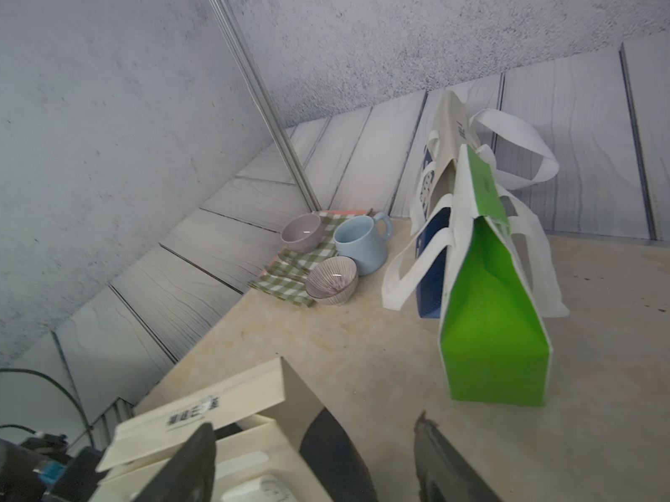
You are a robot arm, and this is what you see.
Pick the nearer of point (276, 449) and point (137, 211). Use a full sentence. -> Between point (137, 211) and point (276, 449), the nearer to the camera turns out to be point (276, 449).
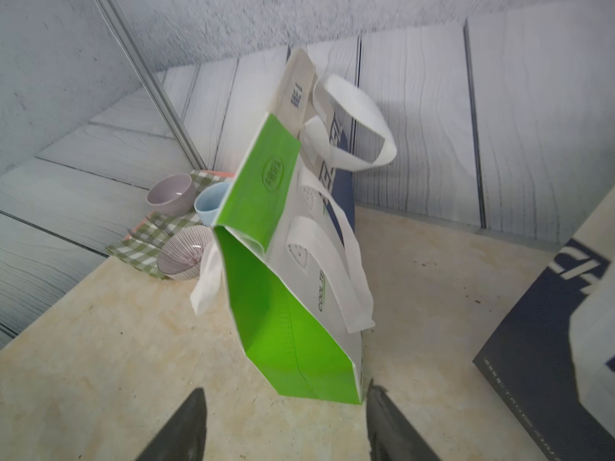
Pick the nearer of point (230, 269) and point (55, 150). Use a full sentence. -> Between point (55, 150) and point (230, 269), the nearer to the camera turns out to be point (230, 269).
